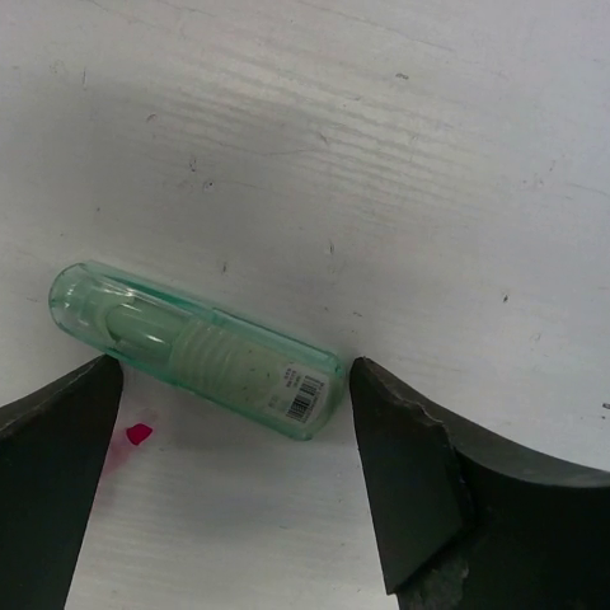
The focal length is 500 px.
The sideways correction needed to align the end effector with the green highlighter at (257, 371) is 7 millimeters to the right.
